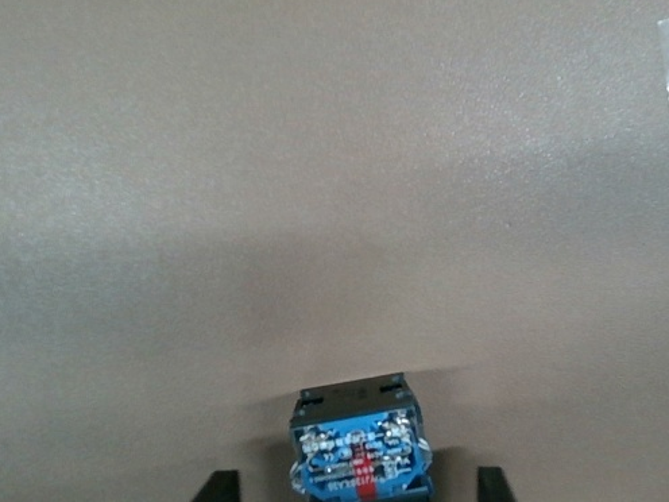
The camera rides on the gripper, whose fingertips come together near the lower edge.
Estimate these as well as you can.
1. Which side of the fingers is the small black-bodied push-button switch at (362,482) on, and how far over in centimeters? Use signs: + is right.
0.2
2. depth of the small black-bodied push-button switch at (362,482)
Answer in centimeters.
13.8
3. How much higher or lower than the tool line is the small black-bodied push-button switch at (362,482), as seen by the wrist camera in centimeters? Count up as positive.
1.4
